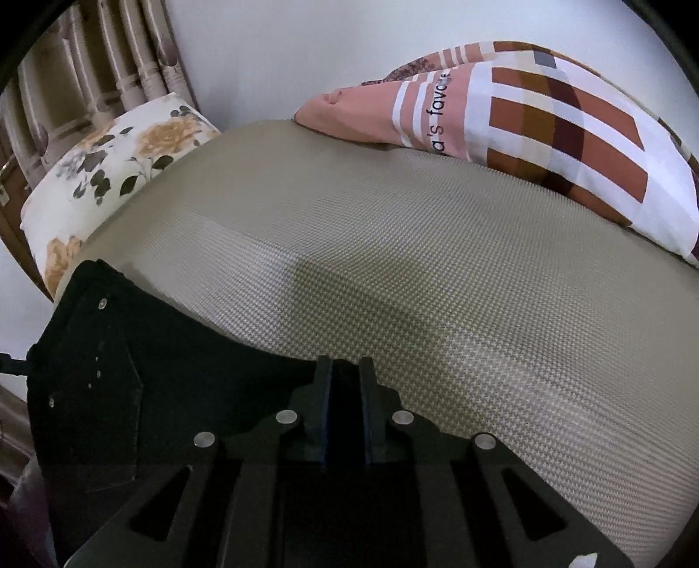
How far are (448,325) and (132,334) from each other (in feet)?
0.631

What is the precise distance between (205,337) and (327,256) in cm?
9.5

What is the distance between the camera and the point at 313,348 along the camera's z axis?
0.463 feet

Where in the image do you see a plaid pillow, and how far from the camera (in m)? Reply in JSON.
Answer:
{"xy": [546, 122], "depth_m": 0.145}

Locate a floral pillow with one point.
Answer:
(109,166)

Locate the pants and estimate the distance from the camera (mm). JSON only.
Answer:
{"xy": [131, 372], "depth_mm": 115}

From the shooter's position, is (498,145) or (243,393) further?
(498,145)

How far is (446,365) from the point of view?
0.400ft

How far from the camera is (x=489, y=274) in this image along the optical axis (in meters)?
0.149

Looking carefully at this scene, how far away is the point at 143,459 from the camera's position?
90mm

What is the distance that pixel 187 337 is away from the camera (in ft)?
0.446

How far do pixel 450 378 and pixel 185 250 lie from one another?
24.8 cm

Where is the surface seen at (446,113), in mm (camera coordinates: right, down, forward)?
(91, -169, 195)

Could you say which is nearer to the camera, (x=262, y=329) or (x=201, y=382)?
(x=201, y=382)

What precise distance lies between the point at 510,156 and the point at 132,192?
662mm

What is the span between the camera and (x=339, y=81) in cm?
42.6

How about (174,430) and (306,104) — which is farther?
(306,104)

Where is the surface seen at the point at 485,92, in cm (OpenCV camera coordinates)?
(12.4, -18.5, 16.7)

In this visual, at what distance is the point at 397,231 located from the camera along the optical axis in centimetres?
18.5

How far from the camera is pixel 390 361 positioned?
0.129 m
